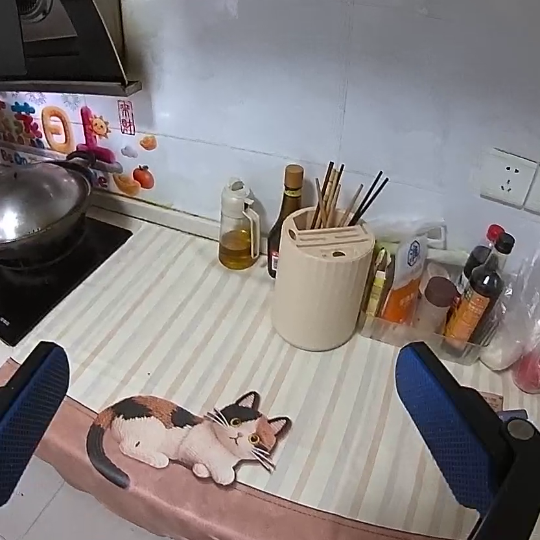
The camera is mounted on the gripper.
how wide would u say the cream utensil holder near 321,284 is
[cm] 14.5cm.
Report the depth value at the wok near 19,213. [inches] 28.4in.
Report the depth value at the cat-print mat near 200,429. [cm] 54.1cm.
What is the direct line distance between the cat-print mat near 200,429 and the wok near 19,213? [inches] 21.0in.
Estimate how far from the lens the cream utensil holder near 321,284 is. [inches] 22.6in.
